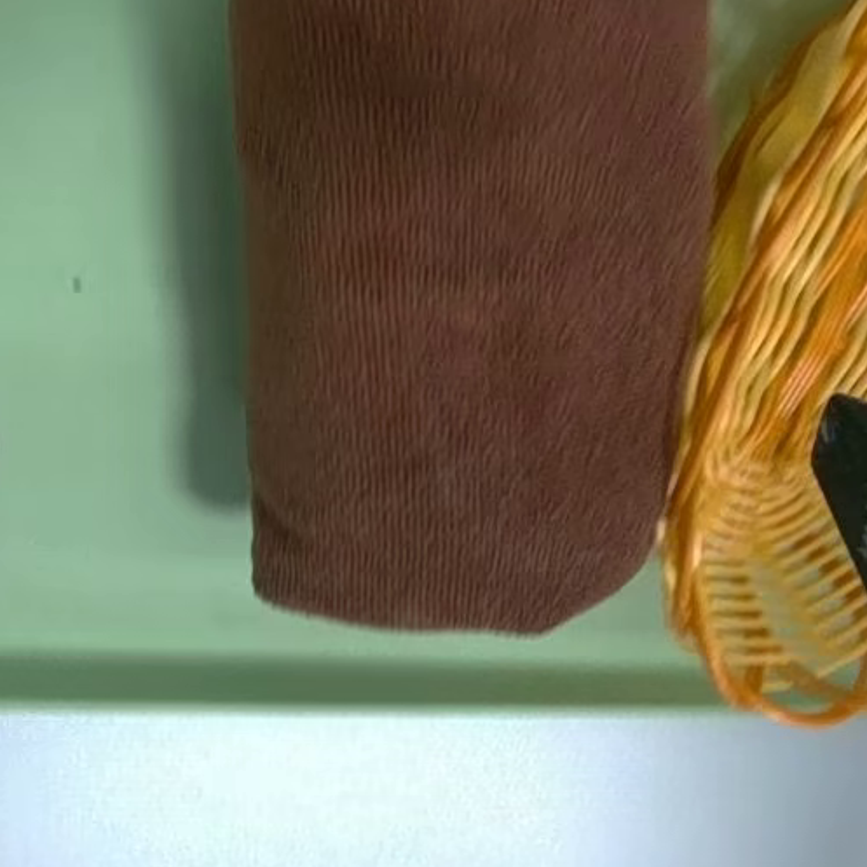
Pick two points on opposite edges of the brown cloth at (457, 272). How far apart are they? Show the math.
Real size ≈ 8.0 cm
Edge pixels: (249, 274), (700, 270)
Size in pixels = √((700 - 249)² + (274 - 270)²) = 451 px
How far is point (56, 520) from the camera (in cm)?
23.3
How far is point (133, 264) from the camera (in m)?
0.219
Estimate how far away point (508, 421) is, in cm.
19.0
